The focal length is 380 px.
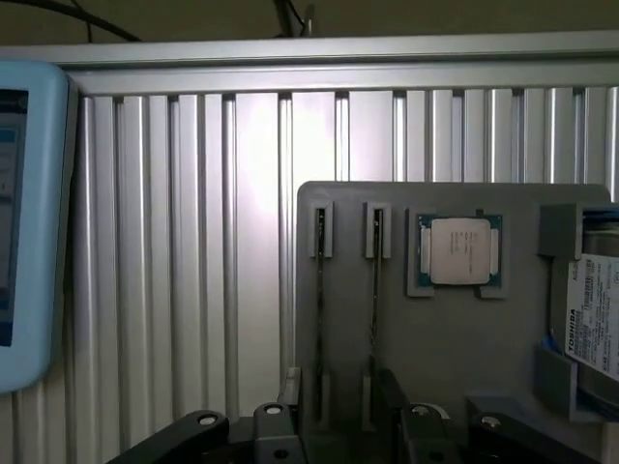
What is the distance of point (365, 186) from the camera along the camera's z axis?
25.7 cm

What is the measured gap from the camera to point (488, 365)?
25.5 cm

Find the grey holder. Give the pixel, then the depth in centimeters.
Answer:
[456, 338], 25.6 centimeters

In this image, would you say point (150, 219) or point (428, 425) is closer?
point (428, 425)

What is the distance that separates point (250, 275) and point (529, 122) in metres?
0.219

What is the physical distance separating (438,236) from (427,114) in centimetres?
8.7

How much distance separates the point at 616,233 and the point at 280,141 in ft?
0.668

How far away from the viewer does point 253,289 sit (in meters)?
0.269

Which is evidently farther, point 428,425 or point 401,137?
point 401,137

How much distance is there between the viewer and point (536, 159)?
25.8 cm

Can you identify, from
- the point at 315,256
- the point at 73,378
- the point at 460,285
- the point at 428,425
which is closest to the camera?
the point at 428,425

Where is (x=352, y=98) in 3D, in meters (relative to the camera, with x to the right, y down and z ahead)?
(0.030, -0.096, 0.263)

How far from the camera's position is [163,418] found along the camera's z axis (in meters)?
0.273

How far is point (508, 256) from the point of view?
24.2 cm

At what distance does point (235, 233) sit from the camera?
0.270 m

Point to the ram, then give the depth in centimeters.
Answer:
(376, 308), 25.5 centimeters

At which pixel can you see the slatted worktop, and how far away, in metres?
(194, 242), 0.270 metres

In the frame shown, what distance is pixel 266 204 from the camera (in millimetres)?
267

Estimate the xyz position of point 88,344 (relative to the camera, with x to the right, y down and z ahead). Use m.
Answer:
(-0.160, 0.079, 0.274)

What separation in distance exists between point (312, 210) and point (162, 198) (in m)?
0.113
